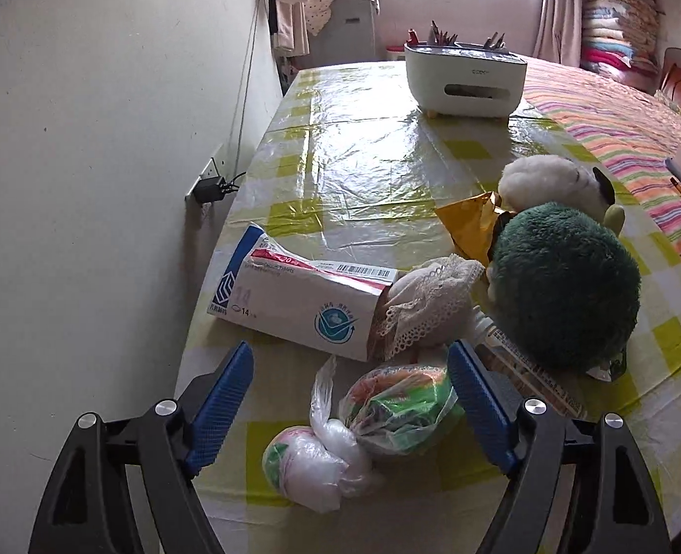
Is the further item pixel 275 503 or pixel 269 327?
pixel 269 327

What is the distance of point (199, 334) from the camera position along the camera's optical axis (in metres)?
0.220

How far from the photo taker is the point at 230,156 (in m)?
0.792

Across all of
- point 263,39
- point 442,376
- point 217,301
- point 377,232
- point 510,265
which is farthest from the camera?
point 263,39

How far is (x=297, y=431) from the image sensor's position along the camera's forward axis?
13.3 cm

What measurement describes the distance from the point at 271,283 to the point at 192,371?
9.2cm

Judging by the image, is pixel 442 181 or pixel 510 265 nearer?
pixel 510 265

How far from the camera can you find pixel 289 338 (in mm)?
193

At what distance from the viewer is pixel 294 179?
0.346 metres

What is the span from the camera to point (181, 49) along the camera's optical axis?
0.476 m

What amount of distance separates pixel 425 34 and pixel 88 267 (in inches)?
106.87

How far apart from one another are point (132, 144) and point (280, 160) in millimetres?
278

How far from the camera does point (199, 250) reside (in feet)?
2.051

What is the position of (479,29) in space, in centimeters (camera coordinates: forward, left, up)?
(174.1, -116.7, 210.0)

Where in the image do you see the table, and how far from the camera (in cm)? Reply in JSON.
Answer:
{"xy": [373, 152], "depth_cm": 37.2}

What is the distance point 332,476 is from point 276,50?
65.68 inches

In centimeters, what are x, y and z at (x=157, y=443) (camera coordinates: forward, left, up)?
(5.6, 4.4, -4.0)

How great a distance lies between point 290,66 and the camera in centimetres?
155.6
